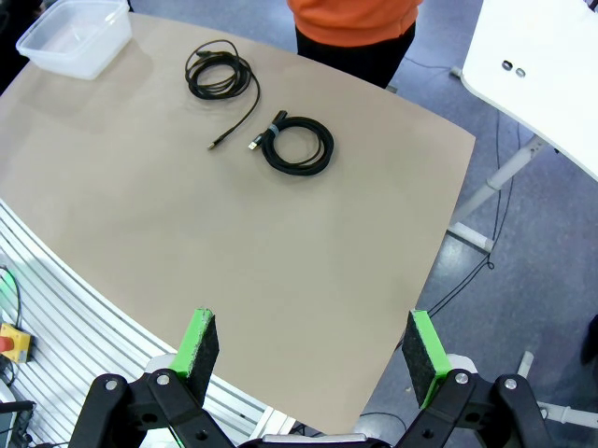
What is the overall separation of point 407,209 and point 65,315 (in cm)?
75.4

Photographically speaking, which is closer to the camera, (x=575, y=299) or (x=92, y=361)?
(x=92, y=361)

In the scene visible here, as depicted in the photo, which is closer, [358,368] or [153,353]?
[358,368]

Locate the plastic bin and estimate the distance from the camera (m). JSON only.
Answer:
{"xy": [69, 36], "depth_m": 0.692}

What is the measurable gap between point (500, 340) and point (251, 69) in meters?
1.46

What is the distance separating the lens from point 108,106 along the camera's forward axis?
621mm

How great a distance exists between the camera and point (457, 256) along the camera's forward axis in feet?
4.67

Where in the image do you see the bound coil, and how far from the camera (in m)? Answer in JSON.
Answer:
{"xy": [299, 144], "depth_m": 0.584}

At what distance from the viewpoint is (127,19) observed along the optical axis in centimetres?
62.2

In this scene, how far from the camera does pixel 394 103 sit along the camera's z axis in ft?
2.02

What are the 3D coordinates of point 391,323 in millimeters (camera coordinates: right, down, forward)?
(139, 139, 493)

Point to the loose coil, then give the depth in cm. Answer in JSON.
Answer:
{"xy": [220, 75], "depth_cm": 63.7}

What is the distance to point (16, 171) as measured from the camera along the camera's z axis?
58.2 centimetres

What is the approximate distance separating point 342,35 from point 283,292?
0.58m

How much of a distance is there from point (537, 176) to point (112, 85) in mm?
1945

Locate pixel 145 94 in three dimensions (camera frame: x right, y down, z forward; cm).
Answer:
(-32.7, -29.0, 62.6)

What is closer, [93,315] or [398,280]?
[398,280]

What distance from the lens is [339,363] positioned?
475 millimetres

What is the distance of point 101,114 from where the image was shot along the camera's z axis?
0.61 m

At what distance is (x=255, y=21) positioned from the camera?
6.254 ft
